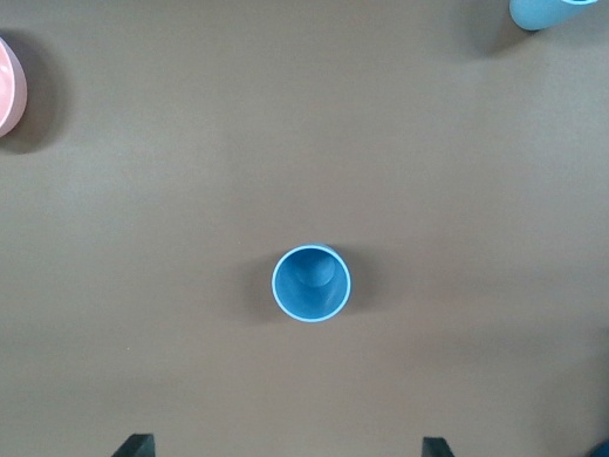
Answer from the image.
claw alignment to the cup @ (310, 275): right by 0 millimetres and up by 23 millimetres
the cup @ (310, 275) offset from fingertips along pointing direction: 397 millimetres
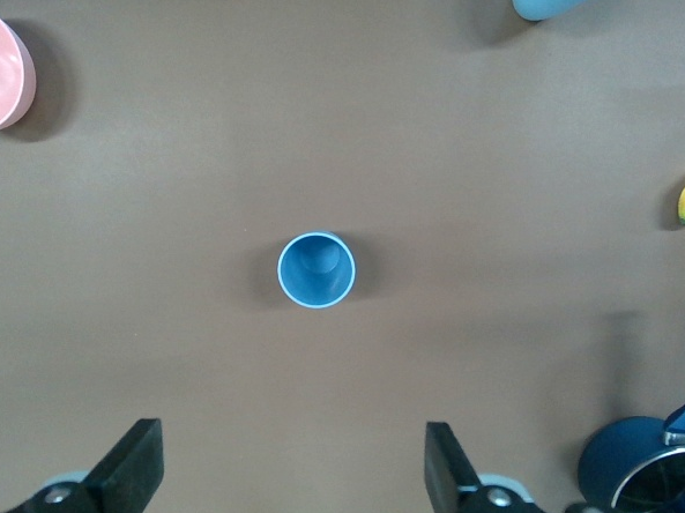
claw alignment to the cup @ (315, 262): right by 0 millimetres and up by 23 millimetres
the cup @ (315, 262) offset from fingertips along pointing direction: 397 millimetres
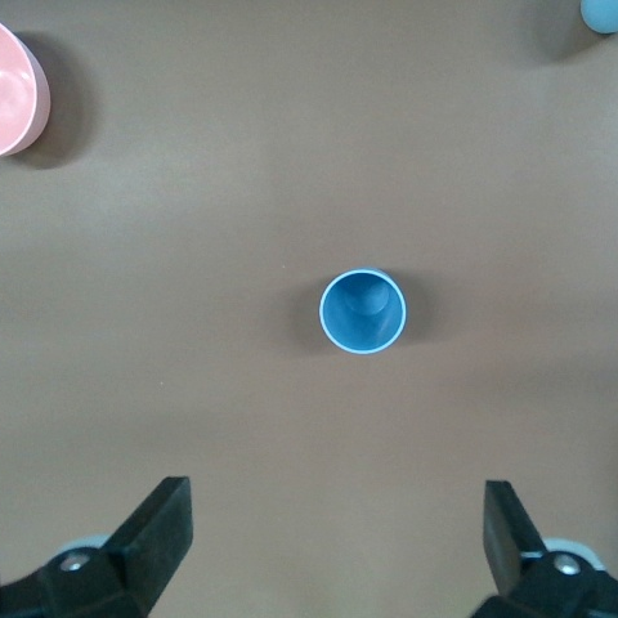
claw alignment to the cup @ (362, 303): right by 0 millimetres and up by 23 millimetres
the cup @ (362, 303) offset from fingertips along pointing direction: 398 millimetres
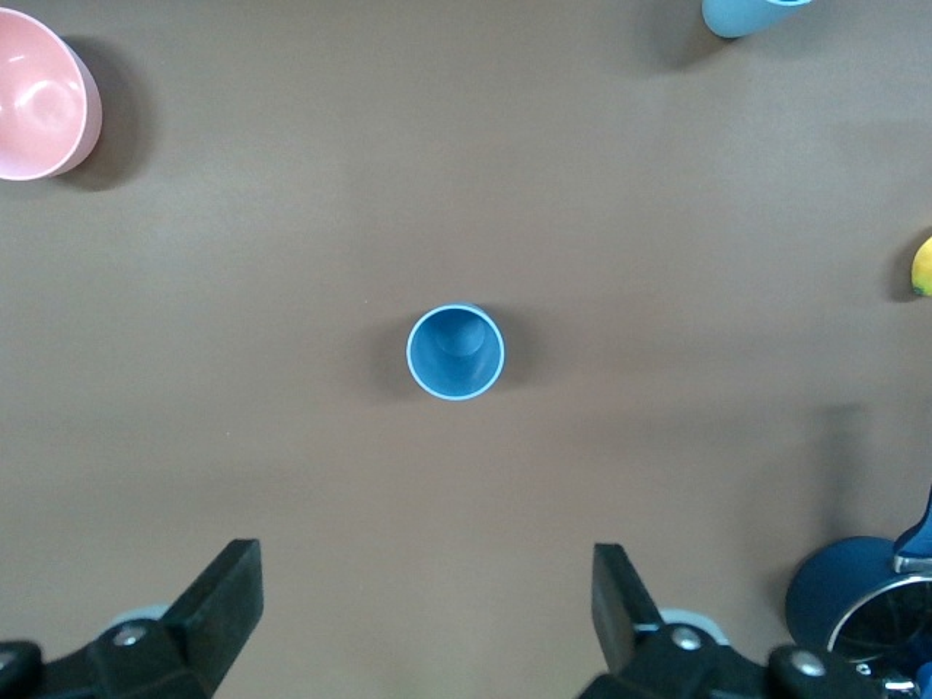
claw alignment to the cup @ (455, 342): right by 0 millimetres and up by 23 millimetres
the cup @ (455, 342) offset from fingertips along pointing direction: 397 millimetres
